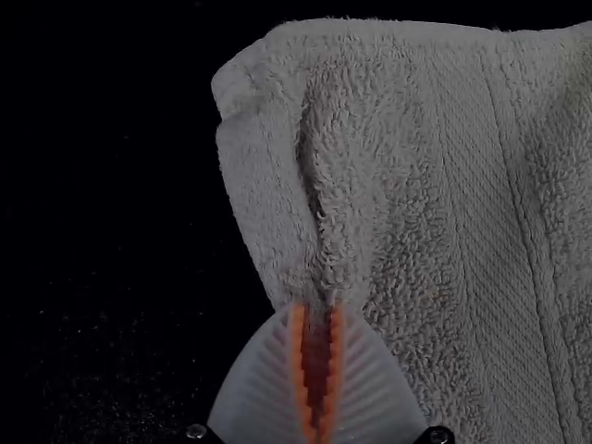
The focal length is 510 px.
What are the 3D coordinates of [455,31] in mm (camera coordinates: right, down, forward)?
(39, -59, 135)

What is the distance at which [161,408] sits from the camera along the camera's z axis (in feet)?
0.353

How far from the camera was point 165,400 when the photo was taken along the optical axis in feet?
0.354

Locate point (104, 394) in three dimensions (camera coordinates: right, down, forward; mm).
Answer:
(-53, 40, 108)

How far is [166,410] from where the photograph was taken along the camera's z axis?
10.8cm

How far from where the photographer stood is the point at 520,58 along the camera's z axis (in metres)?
0.136

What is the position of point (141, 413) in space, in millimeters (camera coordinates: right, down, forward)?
(-43, 43, 107)

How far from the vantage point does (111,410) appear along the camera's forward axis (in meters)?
0.107

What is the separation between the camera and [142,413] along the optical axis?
107 millimetres

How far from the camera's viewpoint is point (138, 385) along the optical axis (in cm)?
10.8

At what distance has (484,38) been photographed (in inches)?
5.35

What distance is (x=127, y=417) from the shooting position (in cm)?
10.7
